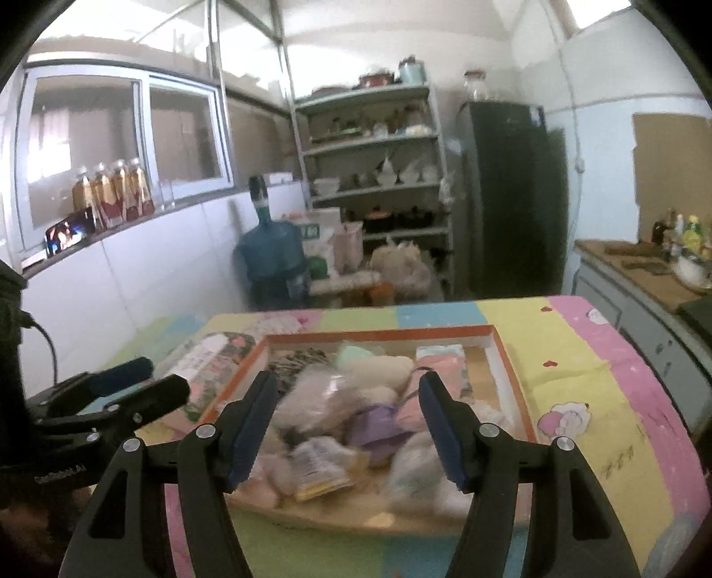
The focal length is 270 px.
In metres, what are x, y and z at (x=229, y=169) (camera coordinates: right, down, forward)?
(-0.575, -0.640, 1.102)

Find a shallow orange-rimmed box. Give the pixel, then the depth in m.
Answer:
[378,332], 0.323 m

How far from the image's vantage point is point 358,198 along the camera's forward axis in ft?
6.593

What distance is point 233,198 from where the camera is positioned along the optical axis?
1023 millimetres

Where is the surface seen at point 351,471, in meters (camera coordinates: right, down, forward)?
(0.001, 0.119, 0.171)

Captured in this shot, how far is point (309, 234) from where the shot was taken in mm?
1333

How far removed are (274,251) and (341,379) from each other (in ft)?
2.912

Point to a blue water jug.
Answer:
(272, 254)

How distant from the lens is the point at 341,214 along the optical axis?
201.9cm

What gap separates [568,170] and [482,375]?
195.2cm

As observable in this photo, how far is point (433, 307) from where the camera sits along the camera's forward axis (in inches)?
16.58

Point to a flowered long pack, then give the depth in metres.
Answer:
(214, 360), 0.280 metres

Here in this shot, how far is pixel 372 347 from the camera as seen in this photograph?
33.0cm

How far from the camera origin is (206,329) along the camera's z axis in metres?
0.484

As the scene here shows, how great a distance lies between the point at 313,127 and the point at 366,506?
2351 millimetres

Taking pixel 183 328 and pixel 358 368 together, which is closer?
pixel 358 368

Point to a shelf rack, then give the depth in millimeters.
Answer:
[378, 169], 1892 millimeters

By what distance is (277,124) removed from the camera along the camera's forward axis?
67.26 inches

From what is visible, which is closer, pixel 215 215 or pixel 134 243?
pixel 134 243

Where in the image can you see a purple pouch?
[378, 423]

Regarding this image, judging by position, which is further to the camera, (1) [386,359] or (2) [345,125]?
(2) [345,125]

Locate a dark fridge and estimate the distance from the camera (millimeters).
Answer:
(507, 196), 1449 millimeters

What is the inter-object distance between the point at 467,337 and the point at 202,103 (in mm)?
1380
